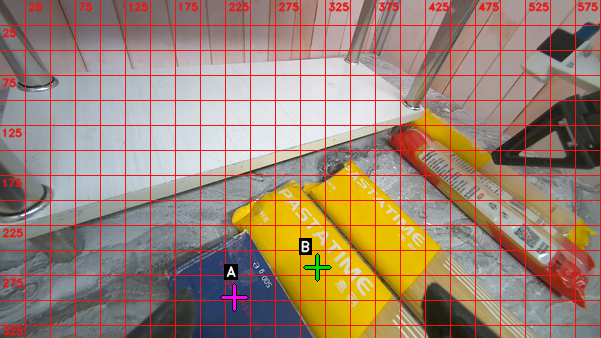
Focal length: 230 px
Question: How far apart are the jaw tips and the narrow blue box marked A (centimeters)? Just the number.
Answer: 10.5

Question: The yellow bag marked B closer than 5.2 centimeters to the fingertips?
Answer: No.

